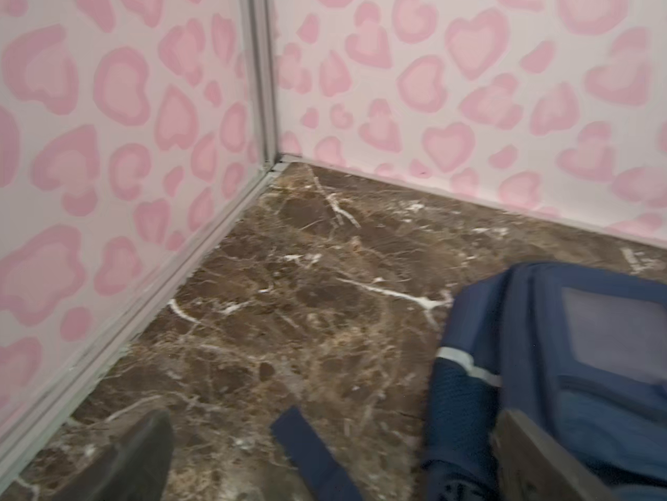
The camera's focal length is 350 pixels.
[request] What is the fingertip distance to the bag strap at [325, 476] (inches)?
[reply] 8
